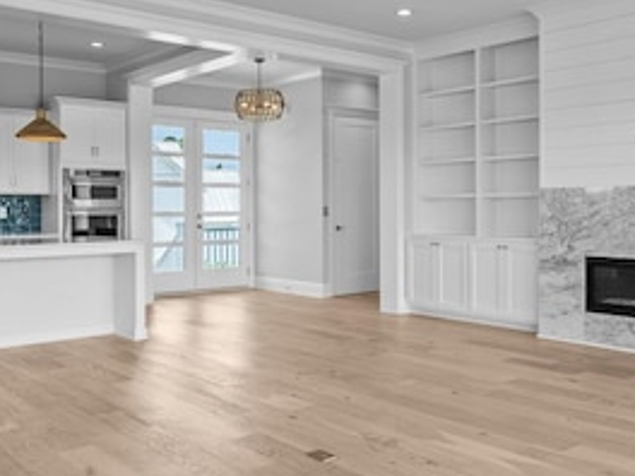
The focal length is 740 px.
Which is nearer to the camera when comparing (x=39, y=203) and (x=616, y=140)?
(x=616, y=140)

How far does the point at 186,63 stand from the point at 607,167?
407 cm

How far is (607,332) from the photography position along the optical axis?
228 inches

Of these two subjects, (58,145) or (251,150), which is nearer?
(58,145)

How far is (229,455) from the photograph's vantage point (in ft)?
11.0

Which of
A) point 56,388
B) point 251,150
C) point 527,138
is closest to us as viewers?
point 56,388

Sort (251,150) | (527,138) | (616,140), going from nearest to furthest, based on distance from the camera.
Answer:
1. (616,140)
2. (527,138)
3. (251,150)

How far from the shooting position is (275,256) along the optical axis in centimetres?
977

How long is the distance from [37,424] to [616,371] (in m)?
3.64

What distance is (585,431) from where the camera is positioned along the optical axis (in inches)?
147

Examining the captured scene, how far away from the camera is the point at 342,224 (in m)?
9.33

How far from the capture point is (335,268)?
9.21 m

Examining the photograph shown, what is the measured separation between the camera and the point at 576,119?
19.3ft

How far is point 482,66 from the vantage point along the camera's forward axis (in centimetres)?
701

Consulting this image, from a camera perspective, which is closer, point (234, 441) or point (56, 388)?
point (234, 441)

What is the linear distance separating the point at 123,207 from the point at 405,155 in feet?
10.6

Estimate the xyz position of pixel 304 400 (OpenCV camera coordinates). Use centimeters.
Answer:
(-8, 92, 427)

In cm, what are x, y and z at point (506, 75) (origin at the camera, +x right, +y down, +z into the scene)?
(176, -153, 690)

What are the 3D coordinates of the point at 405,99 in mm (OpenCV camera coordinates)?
(908, -1458, 7677)

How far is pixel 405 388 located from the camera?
4.57 metres

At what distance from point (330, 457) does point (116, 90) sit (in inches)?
250

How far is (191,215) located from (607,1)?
5651 millimetres

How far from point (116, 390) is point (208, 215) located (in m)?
5.31
